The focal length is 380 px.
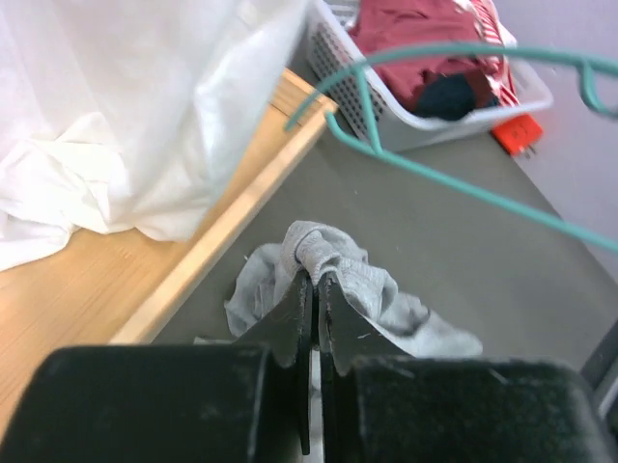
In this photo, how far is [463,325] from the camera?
0.42 m

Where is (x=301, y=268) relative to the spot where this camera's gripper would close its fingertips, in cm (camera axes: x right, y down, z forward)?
(-0.6, -0.5, 0.1)

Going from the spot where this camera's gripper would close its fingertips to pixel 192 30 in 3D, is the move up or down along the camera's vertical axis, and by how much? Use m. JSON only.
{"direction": "up", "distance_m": 0.108}

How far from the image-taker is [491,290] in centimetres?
46.7

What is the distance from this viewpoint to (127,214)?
27.8 centimetres

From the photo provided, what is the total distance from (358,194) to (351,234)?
0.200 feet

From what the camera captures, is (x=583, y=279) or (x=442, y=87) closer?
(x=442, y=87)

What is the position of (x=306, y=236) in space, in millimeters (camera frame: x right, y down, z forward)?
(-3, 2, 154)

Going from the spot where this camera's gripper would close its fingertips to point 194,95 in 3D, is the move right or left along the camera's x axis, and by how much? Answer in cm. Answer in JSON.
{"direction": "left", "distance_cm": 5.9}

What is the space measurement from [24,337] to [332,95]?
0.42 m

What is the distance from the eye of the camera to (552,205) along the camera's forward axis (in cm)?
65.2

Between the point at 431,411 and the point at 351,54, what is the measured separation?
44.1cm

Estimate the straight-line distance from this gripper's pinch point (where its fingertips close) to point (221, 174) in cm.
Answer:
10.3

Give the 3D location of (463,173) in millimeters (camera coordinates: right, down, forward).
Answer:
(224, -88, 562)

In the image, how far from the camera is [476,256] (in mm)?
487

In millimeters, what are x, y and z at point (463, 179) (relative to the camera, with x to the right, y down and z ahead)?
(219, -77, 553)

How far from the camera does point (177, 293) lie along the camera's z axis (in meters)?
0.27

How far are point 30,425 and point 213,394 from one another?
15 millimetres

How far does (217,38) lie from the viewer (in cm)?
16.3

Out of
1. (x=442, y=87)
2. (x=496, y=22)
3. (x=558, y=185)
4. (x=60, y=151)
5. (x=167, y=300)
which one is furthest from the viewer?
(x=558, y=185)

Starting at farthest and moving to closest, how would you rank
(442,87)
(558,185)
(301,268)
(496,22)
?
(558,185) → (496,22) → (442,87) → (301,268)

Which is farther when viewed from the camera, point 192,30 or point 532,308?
point 532,308

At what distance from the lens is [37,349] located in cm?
26.1

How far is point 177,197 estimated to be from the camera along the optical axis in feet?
0.79

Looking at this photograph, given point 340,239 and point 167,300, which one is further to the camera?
point 167,300

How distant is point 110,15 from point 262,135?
0.26m

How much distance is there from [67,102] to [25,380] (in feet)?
0.67
